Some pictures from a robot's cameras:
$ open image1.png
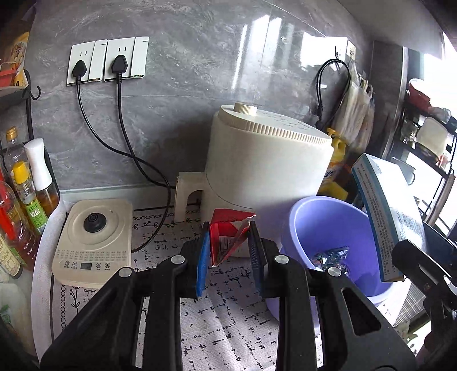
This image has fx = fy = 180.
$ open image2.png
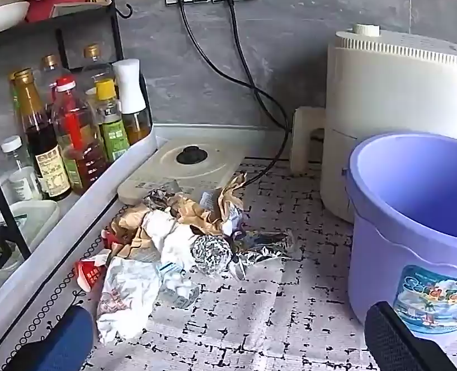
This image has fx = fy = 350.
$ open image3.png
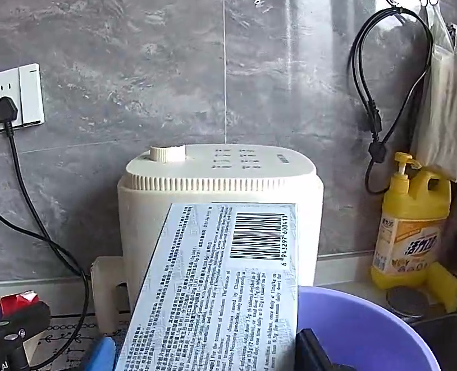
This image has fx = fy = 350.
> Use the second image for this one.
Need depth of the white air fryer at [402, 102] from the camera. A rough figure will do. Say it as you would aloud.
thirteen inches
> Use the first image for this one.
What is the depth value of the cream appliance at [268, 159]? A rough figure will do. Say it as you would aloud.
nine inches
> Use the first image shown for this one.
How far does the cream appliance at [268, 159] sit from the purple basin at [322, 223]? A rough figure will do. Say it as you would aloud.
six inches
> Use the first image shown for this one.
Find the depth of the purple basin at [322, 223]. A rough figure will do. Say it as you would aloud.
eleven inches
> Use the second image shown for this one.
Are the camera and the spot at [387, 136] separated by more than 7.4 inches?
yes
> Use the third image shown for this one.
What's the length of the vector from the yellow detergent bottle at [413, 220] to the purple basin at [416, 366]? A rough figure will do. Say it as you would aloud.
fifteen inches
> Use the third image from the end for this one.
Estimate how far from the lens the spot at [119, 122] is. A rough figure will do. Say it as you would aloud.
twelve inches
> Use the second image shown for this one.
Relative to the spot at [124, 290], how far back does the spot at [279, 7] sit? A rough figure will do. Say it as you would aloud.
seven inches
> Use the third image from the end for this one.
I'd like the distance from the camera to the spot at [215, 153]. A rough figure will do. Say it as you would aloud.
ten inches
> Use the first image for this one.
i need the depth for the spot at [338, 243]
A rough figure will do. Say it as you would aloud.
ten inches
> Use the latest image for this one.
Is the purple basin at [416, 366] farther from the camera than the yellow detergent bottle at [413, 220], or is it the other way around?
the yellow detergent bottle
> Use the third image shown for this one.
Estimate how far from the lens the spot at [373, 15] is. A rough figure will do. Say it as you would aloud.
twenty inches
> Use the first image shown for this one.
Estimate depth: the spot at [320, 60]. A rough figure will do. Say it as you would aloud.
fifteen inches
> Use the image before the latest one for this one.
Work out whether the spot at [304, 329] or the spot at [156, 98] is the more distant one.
the spot at [156, 98]
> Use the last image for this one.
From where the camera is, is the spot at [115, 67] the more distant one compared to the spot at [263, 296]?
yes
